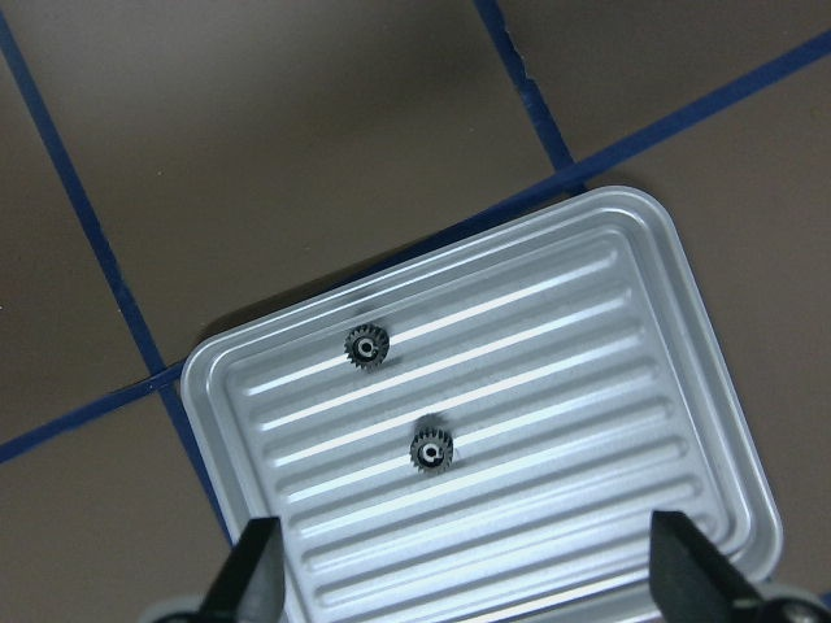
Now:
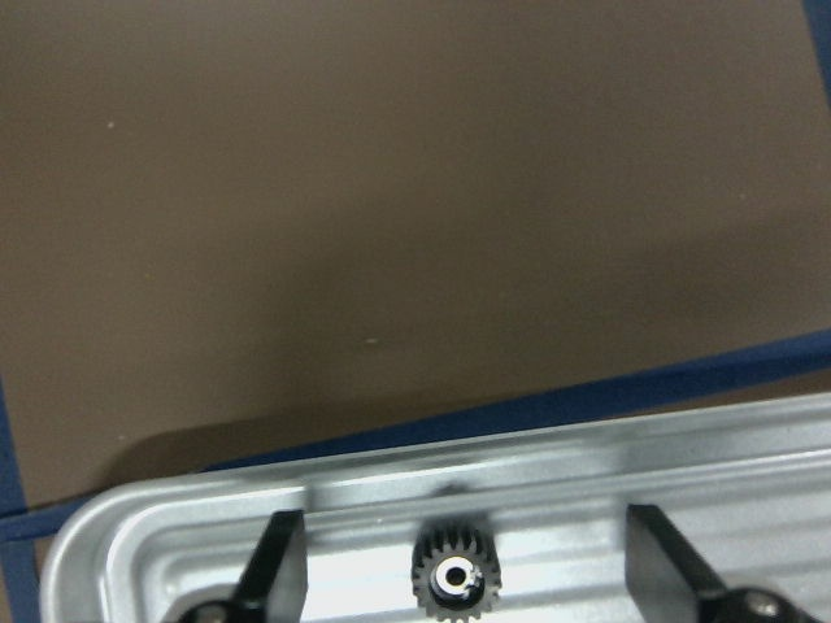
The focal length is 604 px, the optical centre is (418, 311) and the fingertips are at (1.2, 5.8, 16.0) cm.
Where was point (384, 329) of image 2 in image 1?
[311, 240]
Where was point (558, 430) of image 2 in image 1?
[403, 264]
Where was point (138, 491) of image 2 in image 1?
[215, 340]
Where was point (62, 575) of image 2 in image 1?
[190, 387]
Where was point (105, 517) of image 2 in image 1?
[203, 356]
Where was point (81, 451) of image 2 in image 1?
[185, 332]
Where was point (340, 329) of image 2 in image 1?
[291, 245]
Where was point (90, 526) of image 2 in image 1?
[197, 361]
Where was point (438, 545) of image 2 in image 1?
[357, 337]
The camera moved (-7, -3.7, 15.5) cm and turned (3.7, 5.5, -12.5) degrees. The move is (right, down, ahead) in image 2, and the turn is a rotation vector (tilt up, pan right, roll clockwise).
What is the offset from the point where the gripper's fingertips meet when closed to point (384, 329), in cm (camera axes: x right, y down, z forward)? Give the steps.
In image 1: (311, 240)
Lens distortion: small
Without the rotation = (311, 240) rotated by (-3.7, -5.5, 12.5) degrees = (265, 250)
Disparity in x = 265 - 384 = -119 px
Pixels from centre = 265 - 418 = -153 px
Depth = (focal length * move right - pixels from centre * move ahead) / disparity = (604 * (-7) - (-153) * 15.5) / (-119) = (-4228 - (-2371.5)) / (-119) = -1856.5 / (-119) = 15.6 cm
Right of the camera = (x - centre x) * depth / focal length = (384 - 418) * 15.6 / 604 = -0.9 cm
Down from the camera = (y - centre y) * depth / focal length = (329 - 311) * 15.6 / 604 = 0.5 cm
From the fingertips = (right, down, depth) - fingertips = (-0.9, 0.5, 15.6) - (1.2, 5.8, 16.0) = (-2.1, -5.3, -0.4) cm
Would closing now pinch that exact spot? no
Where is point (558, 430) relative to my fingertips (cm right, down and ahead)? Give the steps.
In image 1: (403, 264)
Lens distortion: small
Without the rotation = (403, 264) rotated by (-3.7, -5.5, 12.5) degrees = (352, 294)
Disparity in x = 352 - 558 = -206 px
Pixels from centre = 352 - 418 = -66 px
Depth = (focal length * move right - pixels from centre * move ahead) / disparity = (604 * (-7) - (-66) * 15.5) / (-206) = (-4228 - (-1023)) / (-206) = -3205 / (-206) = 15.6 cm
Right of the camera = (x - centre x) * depth / focal length = (558 - 418) * 15.6 / 604 = 3.6 cm
Down from the camera = (y - centre y) * depth / focal length = (430 - 311) * 15.6 / 604 = 3.1 cm
From the fingertips = (right, down, depth) - fingertips = (3.6, 3.1, 15.6) - (1.2, 5.8, 16.0) = (2.4, -2.7, -0.4) cm
Would closing now pinch that exact spot? no
